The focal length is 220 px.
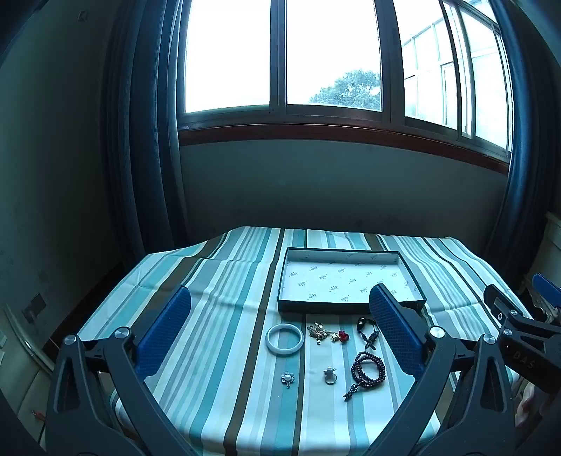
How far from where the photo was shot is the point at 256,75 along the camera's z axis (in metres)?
0.860

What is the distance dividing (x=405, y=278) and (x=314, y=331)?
0.299m

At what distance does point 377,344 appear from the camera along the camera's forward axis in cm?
32.9

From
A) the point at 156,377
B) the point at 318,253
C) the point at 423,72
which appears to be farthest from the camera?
the point at 423,72

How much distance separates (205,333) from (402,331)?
380 mm

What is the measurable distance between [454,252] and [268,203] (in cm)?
84.5

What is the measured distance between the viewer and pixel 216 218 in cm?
106.6

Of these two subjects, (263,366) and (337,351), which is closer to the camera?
(263,366)

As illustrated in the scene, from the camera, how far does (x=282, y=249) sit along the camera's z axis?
676 millimetres

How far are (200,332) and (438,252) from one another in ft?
2.594

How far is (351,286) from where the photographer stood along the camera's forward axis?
19.15 inches

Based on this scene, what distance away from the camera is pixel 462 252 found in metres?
0.614

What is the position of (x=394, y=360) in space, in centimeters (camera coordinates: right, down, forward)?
(20.4, 23.6, 29.1)

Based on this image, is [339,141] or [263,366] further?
[339,141]

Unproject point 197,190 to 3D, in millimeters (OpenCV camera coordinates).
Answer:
(-412, -182, 1014)

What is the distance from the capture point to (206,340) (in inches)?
13.58

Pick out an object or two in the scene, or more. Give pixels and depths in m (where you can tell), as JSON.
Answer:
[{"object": "empty shallow tray", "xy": [350, 308], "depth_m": 0.397}, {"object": "table", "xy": [217, 280], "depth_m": 0.506}, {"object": "white bangle", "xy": [284, 340]}, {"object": "small flower brooch", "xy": [287, 379], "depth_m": 0.276}, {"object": "dark bead bracelet", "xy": [368, 368]}, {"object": "black cord bracelet", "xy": [368, 331]}]

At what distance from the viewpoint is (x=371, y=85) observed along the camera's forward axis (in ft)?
2.798
